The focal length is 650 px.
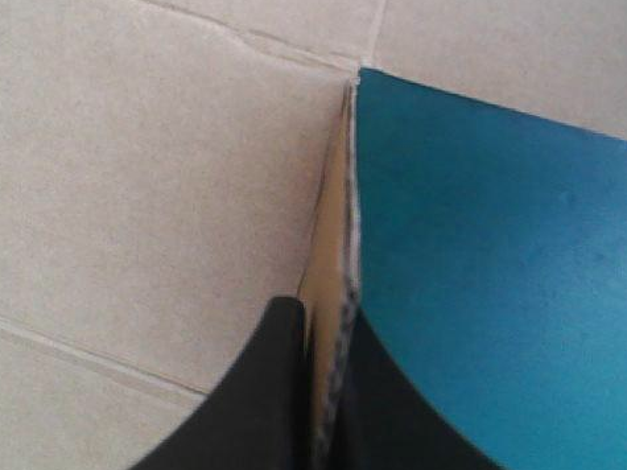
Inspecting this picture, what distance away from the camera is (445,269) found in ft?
0.495

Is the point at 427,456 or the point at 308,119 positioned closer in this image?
the point at 427,456

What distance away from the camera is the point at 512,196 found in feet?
0.462

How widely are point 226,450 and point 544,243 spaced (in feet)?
0.308

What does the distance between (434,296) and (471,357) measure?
17 millimetres

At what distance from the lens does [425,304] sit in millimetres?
155

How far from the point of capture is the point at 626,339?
0.485 ft

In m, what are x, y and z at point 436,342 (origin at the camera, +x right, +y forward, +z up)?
(0.029, 0.159, -0.025)

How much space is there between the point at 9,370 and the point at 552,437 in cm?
14.7

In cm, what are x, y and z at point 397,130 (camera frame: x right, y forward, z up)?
(1.8, 14.1, 2.3)

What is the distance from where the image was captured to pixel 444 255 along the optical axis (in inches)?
5.89

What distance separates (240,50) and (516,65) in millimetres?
58

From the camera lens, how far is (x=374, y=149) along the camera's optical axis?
0.470 ft

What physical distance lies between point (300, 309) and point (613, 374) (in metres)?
0.081

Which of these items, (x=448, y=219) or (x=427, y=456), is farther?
(x=448, y=219)

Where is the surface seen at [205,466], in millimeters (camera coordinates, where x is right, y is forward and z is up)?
(-11, 71, -24)

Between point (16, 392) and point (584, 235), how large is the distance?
6.32 inches

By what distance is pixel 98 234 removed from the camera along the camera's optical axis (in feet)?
0.553

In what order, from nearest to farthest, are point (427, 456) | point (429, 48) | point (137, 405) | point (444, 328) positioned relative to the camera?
point (427, 456), point (429, 48), point (444, 328), point (137, 405)

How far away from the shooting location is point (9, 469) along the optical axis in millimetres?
208

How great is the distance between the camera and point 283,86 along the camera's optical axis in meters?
0.142

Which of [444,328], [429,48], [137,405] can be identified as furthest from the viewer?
[137,405]

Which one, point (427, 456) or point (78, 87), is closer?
point (427, 456)
